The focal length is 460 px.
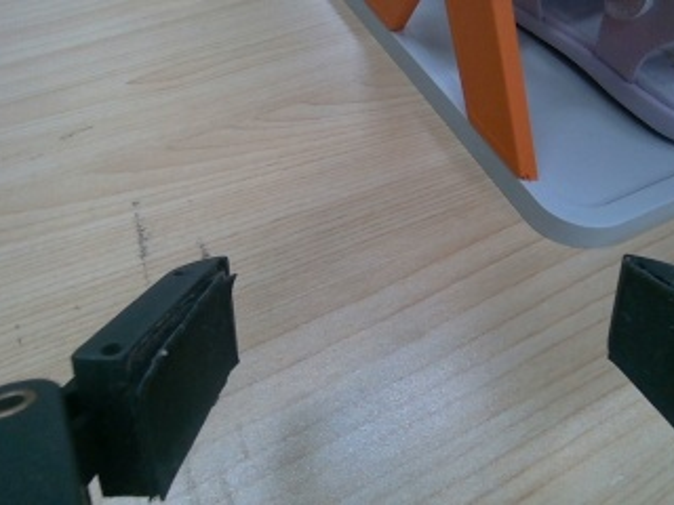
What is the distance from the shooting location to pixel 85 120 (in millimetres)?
219

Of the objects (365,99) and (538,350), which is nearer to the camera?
(538,350)

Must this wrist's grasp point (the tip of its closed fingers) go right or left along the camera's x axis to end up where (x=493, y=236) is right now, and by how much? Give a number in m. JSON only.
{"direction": "right", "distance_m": 0.039}

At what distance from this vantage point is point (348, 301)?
15.6cm

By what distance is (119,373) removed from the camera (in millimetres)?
63

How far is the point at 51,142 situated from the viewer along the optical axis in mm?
212

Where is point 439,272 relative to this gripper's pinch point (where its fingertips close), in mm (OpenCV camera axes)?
(17, -1, 46)

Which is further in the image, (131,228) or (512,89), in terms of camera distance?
(131,228)

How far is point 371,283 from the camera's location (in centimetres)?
15.9

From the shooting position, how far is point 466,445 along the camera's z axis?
127 millimetres

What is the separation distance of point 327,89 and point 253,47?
54mm

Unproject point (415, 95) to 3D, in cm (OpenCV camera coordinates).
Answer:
(3.7, -7.3, 21.0)

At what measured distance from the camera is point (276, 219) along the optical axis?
0.582 feet

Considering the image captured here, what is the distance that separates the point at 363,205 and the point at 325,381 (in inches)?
2.75

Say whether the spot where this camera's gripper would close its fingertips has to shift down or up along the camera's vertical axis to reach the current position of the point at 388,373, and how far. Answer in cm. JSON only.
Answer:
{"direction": "down", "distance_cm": 3.0}

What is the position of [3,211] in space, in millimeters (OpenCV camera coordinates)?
(-132, -16, 192)

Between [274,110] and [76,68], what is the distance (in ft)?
0.37

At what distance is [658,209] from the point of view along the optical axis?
0.15 m

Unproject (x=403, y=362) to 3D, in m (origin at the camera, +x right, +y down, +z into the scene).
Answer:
(0.021, 0.035, 0.142)

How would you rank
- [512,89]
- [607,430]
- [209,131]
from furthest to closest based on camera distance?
[209,131], [512,89], [607,430]

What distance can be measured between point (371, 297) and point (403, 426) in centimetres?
4.3

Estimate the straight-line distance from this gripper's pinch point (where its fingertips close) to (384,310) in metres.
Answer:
0.04

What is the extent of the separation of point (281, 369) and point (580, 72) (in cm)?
18.2

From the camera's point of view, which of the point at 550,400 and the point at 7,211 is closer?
the point at 550,400

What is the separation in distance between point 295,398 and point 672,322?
10.1cm

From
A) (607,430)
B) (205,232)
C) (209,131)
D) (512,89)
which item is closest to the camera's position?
(607,430)

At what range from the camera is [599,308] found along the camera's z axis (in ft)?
0.48
